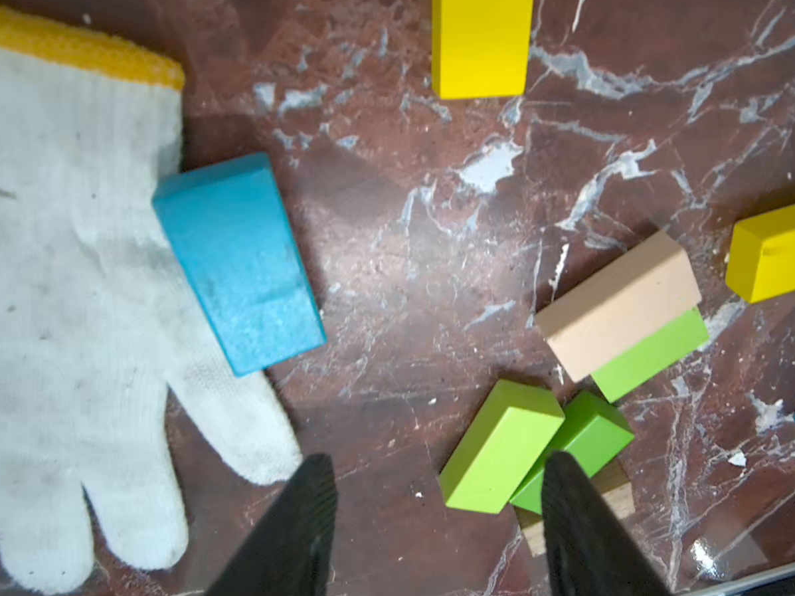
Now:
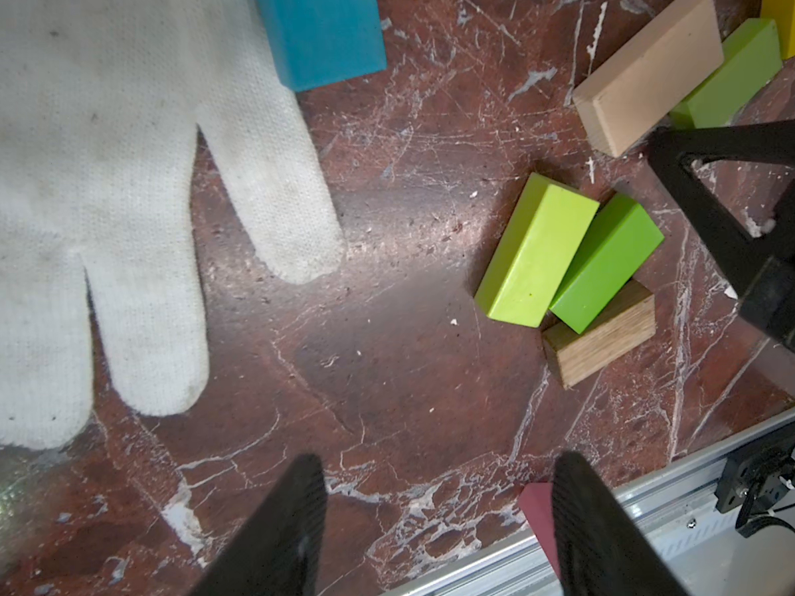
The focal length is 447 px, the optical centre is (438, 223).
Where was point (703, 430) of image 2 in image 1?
[708, 573]
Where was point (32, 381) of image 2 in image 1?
[45, 550]
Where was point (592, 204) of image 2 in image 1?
[555, 418]
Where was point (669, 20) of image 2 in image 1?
[634, 271]
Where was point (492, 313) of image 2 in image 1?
[451, 502]
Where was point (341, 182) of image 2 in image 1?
[299, 401]
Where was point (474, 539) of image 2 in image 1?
out of view
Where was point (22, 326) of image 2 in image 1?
[34, 516]
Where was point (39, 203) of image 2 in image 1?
[40, 444]
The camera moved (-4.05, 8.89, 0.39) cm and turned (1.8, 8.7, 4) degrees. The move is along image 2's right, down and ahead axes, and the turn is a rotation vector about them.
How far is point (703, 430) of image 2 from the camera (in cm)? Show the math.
Match in image 1: (708, 573)
Lens distortion: small, but non-square pixels can throw off triangulation
Estimated depth ≈ 34.5 cm
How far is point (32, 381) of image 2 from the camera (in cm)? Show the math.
Match in image 1: (45, 550)
Lens distortion: small, but non-square pixels can throw off triangulation
Estimated depth ≈ 14.1 cm
